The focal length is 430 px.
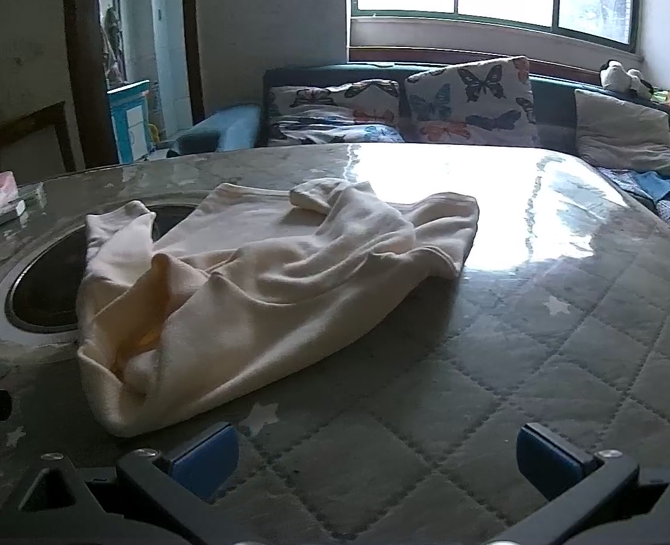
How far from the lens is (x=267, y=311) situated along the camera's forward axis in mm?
245

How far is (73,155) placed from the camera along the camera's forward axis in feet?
7.515

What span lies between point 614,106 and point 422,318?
2202mm

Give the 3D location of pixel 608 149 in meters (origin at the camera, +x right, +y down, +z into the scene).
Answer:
(1.317, -0.649, 1.744)

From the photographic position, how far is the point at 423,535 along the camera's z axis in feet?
0.461

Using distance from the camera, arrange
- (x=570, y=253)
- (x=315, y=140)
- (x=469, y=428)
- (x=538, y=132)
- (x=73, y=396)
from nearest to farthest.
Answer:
(x=469, y=428)
(x=73, y=396)
(x=570, y=253)
(x=315, y=140)
(x=538, y=132)

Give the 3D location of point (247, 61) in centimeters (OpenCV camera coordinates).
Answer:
(-47.6, -111.3, 203.2)

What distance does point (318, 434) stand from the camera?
18.9 cm

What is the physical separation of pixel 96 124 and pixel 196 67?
82.4 centimetres

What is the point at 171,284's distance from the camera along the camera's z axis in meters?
0.236

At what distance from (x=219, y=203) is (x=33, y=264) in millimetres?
224

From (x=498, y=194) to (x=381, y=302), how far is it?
280mm

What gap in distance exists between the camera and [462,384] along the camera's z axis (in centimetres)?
21.0

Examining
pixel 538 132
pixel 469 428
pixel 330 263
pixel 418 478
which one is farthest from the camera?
pixel 538 132

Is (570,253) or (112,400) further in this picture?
(570,253)

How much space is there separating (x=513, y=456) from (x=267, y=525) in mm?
112

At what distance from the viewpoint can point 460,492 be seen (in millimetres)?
156

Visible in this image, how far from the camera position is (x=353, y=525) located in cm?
14.8

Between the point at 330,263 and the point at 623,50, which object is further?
the point at 623,50

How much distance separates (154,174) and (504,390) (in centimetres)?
58.1

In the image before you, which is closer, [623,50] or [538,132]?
[538,132]

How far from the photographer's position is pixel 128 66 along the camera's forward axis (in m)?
3.755

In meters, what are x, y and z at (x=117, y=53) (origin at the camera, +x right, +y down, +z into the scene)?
(-2.137, -2.162, 3.374)
